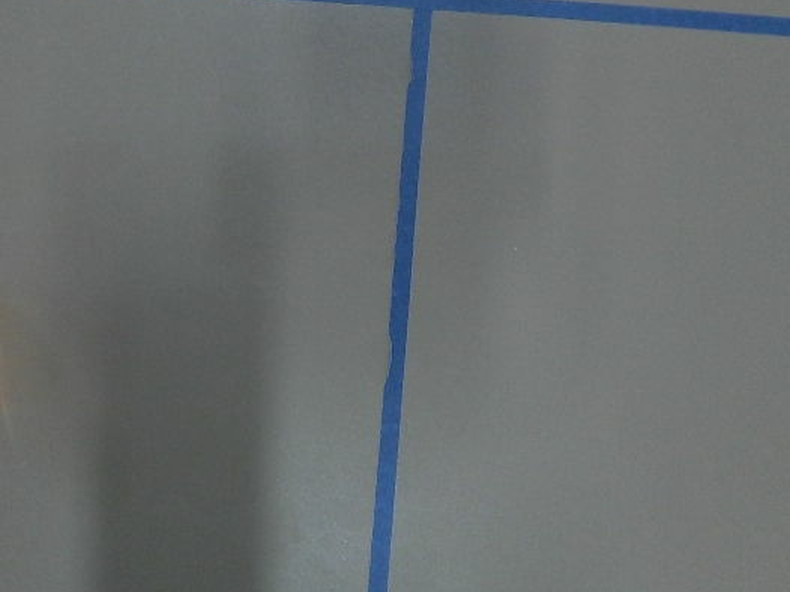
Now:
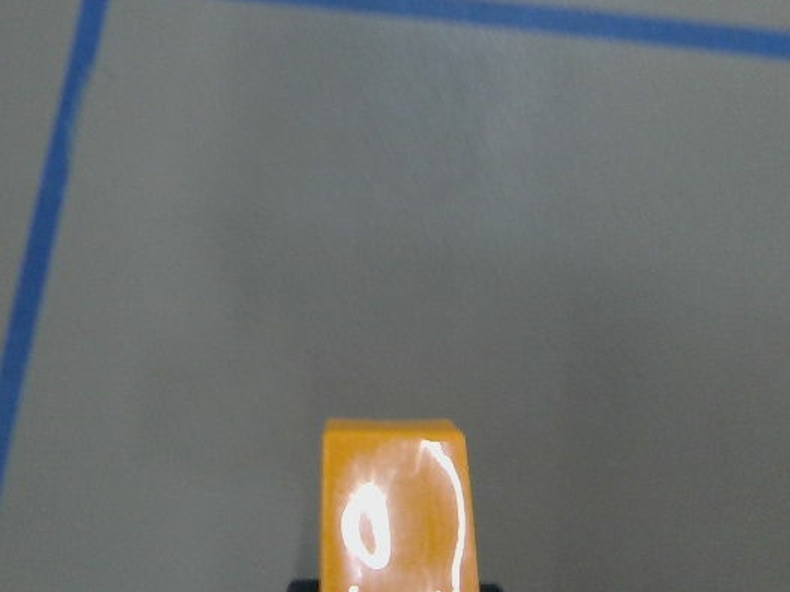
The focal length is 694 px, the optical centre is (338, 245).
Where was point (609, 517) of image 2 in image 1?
[14, 266]
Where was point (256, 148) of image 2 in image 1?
out of view
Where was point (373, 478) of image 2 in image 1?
out of view
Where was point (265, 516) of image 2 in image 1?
out of view
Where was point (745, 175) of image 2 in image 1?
[95, 63]
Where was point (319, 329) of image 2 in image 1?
out of view
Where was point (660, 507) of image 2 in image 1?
[42, 258]
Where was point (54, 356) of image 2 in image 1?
out of view
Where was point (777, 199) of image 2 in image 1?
[113, 76]
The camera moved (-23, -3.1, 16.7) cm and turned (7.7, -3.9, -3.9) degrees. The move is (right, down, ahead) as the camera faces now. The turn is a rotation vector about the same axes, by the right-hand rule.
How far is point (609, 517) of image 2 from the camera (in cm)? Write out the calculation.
Match in image 1: (14, 266)
Lens distortion: small
Corrected for the turn = (14, 266) rotated by (-7.7, 3.9, 3.9) degrees = (63, 338)
Parallax in x = 63 - 609 = -546 px
Pixels from centre = 63 - 338 = -275 px
Depth = (focal length * move right - pixels from centre * move ahead) / parallax = (694 * (-23) - (-275) * 16.7) / (-546) = (-15962 - (-4592.5)) / (-546) = -11369.5 / (-546) = 20.8 cm
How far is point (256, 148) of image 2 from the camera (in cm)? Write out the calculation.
Match in image 1: out of view, so can't triangulate
Estimated depth: about 23.6 cm
